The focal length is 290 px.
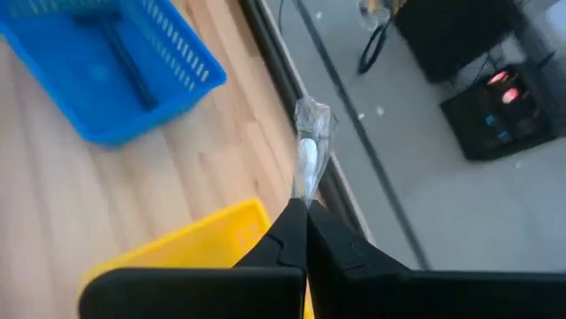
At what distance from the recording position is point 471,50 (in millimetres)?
1733

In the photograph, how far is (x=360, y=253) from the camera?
0.07 m

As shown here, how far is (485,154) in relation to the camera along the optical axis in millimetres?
1765

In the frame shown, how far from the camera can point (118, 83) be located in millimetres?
245

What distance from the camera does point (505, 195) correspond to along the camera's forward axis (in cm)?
202.1

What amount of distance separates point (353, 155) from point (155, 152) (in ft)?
4.42

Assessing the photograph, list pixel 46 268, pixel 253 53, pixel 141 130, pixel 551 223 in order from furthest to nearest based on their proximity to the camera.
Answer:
1. pixel 551 223
2. pixel 253 53
3. pixel 141 130
4. pixel 46 268

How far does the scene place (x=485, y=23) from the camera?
1.63 meters

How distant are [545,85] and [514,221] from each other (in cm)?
97.2

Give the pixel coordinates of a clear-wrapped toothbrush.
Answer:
(308, 151)

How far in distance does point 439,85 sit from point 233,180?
88.63 inches

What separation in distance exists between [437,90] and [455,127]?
1.155 feet

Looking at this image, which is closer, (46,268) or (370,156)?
(46,268)

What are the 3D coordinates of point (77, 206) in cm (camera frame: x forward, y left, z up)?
(20.4, 14.6, -3.2)

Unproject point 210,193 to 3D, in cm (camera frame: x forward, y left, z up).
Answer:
(25.0, 6.1, -2.8)

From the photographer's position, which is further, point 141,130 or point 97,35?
point 97,35

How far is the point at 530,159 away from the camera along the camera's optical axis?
2362mm

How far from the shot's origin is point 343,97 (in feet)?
5.30
